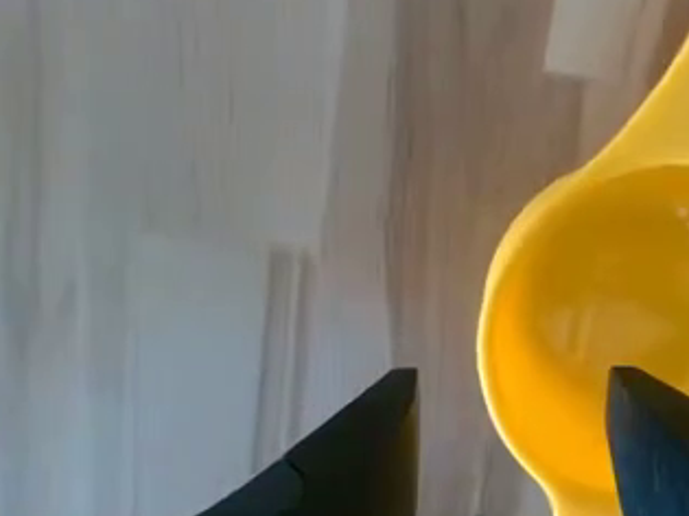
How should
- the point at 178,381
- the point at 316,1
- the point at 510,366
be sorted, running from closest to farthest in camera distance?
the point at 510,366 → the point at 316,1 → the point at 178,381

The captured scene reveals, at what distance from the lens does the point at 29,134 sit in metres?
0.171

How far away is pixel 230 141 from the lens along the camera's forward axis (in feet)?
0.542

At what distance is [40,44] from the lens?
166mm

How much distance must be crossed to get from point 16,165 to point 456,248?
0.101m

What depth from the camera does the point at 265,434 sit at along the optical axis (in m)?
0.179

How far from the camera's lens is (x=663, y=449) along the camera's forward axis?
7.8cm

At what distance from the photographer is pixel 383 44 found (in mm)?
156

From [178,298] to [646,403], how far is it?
11.8 cm

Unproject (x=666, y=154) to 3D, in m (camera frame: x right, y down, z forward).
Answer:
(0.055, -0.018, 0.115)

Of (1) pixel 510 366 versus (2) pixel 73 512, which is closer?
(1) pixel 510 366

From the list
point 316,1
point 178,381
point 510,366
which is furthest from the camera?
point 178,381

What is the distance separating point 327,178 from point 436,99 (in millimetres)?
30

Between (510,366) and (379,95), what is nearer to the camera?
(510,366)

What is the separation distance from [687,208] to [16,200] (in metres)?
0.150

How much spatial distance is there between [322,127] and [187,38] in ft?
0.113

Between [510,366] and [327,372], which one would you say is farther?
[327,372]

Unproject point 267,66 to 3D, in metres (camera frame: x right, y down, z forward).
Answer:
(-0.016, -0.042, 0.161)

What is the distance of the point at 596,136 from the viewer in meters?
0.154

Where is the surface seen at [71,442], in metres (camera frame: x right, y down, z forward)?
(-0.067, 0.046, 0.186)

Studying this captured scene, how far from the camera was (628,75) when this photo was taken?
0.150 m

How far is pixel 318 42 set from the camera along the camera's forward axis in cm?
15.8

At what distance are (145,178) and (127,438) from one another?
6.5cm
